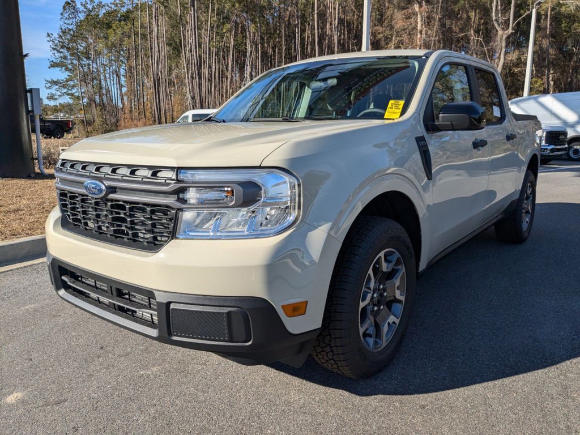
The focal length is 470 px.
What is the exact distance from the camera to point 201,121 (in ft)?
12.3

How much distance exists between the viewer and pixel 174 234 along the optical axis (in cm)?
206

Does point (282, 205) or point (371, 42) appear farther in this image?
point (371, 42)

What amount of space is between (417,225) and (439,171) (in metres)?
0.41

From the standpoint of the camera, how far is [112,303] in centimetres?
229

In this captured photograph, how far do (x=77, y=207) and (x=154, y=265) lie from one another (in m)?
0.86

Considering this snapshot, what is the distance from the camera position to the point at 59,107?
7075 centimetres

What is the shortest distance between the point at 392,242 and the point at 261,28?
34.9 metres

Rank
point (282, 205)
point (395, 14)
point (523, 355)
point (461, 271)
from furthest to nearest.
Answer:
point (395, 14) → point (461, 271) → point (523, 355) → point (282, 205)

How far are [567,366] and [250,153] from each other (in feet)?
7.22

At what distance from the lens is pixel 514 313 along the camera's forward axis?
348cm

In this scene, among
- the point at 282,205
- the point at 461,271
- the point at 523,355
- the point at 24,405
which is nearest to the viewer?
the point at 282,205

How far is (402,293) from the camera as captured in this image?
2.78 meters

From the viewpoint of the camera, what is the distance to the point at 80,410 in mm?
2365

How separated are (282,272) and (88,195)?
1158 mm

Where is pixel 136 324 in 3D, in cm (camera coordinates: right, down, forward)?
(-71, 50, 220)

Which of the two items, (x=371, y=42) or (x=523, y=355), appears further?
(x=371, y=42)

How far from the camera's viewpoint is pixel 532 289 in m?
3.99

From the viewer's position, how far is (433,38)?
26.1m

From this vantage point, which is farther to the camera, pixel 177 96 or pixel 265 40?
pixel 177 96

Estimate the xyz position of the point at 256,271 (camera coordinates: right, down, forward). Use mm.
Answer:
(-135, 217, 1899)

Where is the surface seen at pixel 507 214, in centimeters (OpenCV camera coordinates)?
(220, -3, 481)

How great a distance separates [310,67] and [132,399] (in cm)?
268
